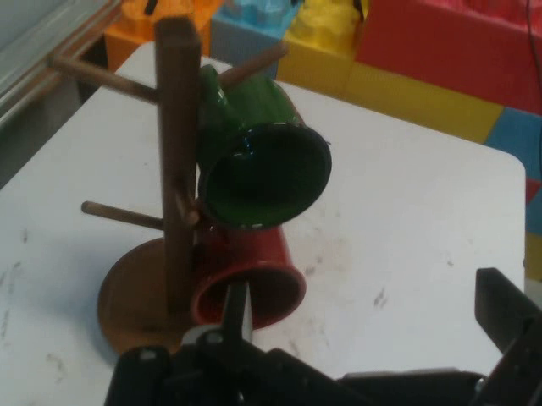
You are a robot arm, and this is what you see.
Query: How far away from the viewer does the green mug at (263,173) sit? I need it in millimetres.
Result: 392 mm.
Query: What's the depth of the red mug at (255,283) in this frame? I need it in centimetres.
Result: About 50.2 cm from the camera.
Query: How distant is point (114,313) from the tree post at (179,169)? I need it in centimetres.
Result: 22.2 cm or so.
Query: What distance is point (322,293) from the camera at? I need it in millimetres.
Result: Around 573 mm.
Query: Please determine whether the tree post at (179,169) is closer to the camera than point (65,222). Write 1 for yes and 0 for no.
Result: 1
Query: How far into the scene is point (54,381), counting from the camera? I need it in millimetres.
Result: Looks like 475 mm.
